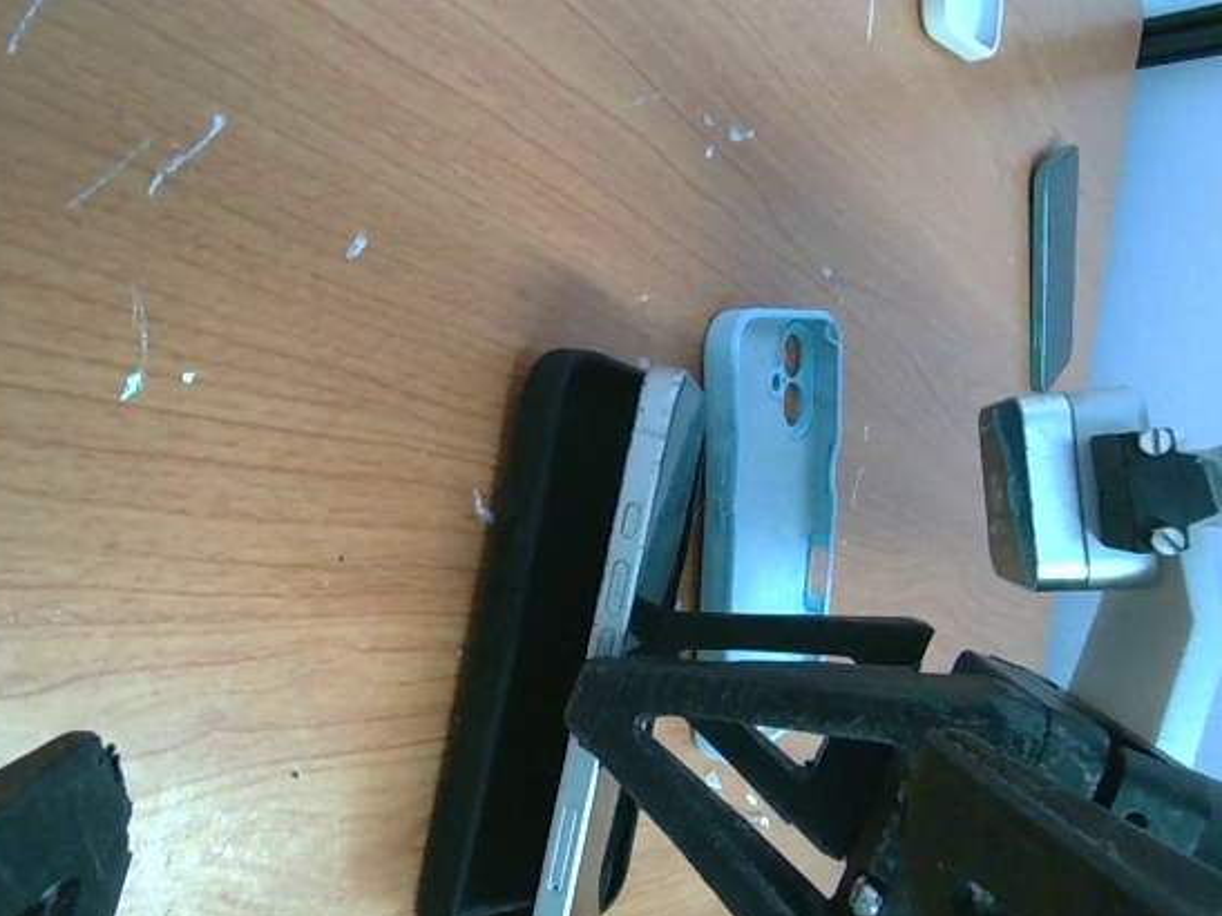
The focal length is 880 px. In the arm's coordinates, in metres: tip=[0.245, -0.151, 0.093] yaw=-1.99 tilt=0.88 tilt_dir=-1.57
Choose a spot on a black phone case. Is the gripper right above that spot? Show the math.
Black phone case: pixel (497, 687)
Spot straight below the gripper: (150, 629)
Gap right in the picture ≈ 0.077 m
Gap up in the picture ≈ -0.029 m
Picture right, in the arm's axes = (cos(yaw), sin(yaw)) = (cos(-1.99), sin(-1.99)) = (-0.407, -0.913)
Picture up, in the arm's axes = (-sin(yaw), cos(yaw)) = (0.913, -0.407)
Move = gap right × picture right + gap up × picture up = 0.077 × (-0.407, -0.913) + (-0.029) × (0.913, -0.407) = (-0.058, -0.058) m
New position = tip + move = (0.245, -0.151) + (-0.058, -0.058) = (0.187, -0.209) m
Distance to move = √((-0.058)² + (-0.058)²) = 0.082 m
Lined up (within 0.02 m)? 0.082 ≥ 0.02, so no
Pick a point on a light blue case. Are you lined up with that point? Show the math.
Light blue case: pixel (776, 485)
Spot straight below the gripper: (150, 629)
Gap right in the picture ≈ 0.223 m
Gap up in the picture ≈ 0.002 m
Picture right, in the arm's axes = (cos(yaw), sin(yaw)) = (cos(-1.99), sin(-1.99)) = (-0.407, -0.913)
Picture up, in the arm's axes = (-sin(yaw), cos(yaw)) = (0.913, -0.407)
Move = gap right × picture right + gap up × picture up = 0.223 × (-0.407, -0.913) + 0.002 × (0.913, -0.407) = (-0.089, -0.204) m
New position = tip + move = (0.245, -0.151) + (-0.089, -0.204) = (0.156, -0.355) m
Distance to move = √((-0.089)² + (-0.204)²) = 0.223 m
Lined up (within 0.02 m)? 0.223 ≥ 0.02, so no
